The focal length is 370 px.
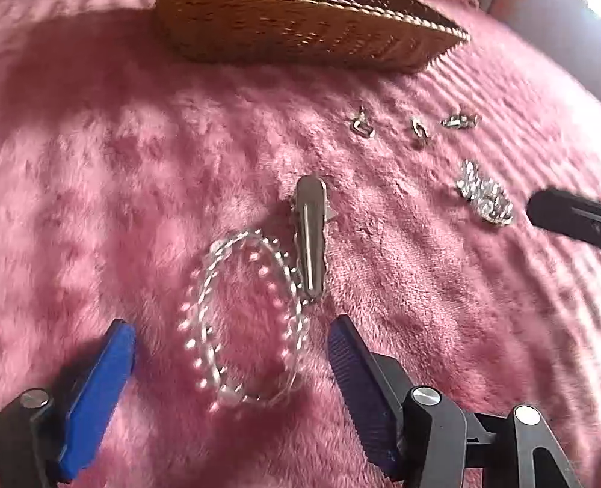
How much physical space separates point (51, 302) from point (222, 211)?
7.8 centimetres

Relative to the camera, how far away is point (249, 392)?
0.361ft

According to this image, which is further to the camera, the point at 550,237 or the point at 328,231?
the point at 550,237

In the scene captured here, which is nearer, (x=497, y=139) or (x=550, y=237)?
(x=550, y=237)

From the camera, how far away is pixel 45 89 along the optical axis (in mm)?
172

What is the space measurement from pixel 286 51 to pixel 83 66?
145 millimetres

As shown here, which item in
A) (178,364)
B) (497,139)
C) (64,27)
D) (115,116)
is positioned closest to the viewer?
(178,364)

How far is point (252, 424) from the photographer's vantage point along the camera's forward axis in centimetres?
10.4

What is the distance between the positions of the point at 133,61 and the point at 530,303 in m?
0.288

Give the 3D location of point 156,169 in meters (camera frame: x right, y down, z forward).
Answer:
(-0.064, -0.034, 0.155)

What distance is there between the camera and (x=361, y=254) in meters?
0.160

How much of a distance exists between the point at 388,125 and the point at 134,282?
0.193 metres

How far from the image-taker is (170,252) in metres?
0.132

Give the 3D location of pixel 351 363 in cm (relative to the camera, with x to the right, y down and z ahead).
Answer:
(1.5, 3.3, 10.0)

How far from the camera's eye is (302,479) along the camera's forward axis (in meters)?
0.097

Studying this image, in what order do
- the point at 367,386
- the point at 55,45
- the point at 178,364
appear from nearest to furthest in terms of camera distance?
the point at 367,386, the point at 178,364, the point at 55,45

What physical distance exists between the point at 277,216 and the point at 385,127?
124 mm

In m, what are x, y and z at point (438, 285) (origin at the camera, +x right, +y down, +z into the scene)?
(0.064, 0.019, 0.162)

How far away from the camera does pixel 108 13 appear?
0.259 metres

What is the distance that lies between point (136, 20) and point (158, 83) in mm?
125

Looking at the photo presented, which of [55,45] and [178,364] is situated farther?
[55,45]

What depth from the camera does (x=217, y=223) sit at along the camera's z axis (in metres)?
0.147

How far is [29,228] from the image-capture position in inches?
4.62
